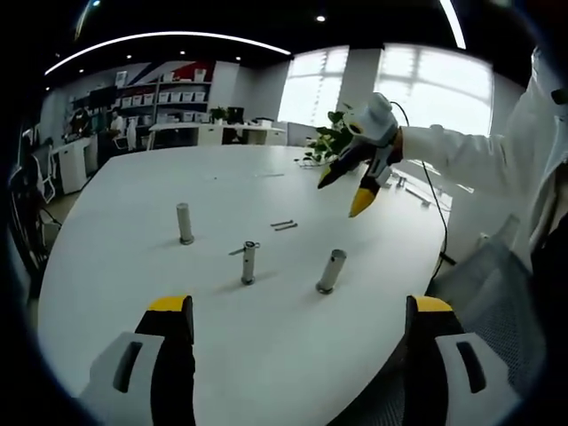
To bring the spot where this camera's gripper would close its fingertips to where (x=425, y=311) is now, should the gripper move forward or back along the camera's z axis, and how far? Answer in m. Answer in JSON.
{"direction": "back", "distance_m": 0.043}

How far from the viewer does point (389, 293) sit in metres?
0.259

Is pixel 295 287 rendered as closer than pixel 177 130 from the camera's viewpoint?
Yes

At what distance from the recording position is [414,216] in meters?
0.605

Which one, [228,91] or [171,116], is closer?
[171,116]

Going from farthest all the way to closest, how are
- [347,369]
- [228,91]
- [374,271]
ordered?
[228,91]
[374,271]
[347,369]

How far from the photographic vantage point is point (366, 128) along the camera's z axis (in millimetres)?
245

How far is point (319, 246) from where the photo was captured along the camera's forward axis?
341mm

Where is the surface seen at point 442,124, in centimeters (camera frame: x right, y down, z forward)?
(184.1, -116.6, 162.4)

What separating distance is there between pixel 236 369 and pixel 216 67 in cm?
600.9

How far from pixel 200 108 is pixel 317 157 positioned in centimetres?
497.0

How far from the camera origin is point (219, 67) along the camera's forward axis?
3.734 meters

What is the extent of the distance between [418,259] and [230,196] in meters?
0.474

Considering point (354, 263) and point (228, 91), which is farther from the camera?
point (228, 91)

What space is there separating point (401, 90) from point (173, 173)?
2.848 metres

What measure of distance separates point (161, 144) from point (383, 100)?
4.551 m

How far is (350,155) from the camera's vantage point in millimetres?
317

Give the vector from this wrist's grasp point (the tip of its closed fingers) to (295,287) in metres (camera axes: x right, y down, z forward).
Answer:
(-0.004, 0.037, 0.130)

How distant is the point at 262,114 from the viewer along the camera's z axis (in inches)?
177.95

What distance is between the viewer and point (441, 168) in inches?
9.98

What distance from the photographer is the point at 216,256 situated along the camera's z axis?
0.263m

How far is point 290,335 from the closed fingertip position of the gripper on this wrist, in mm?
97

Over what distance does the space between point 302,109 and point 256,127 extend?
3.601 feet

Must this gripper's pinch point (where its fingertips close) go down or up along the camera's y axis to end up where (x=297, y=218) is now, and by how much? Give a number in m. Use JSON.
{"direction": "up", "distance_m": 0.055}

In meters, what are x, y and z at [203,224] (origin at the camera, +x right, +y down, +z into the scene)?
(-0.173, 0.015, 0.321)

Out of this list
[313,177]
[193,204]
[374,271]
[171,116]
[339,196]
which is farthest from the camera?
[171,116]

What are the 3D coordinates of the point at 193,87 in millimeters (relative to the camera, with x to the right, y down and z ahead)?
(-2768, -3496, 3613)
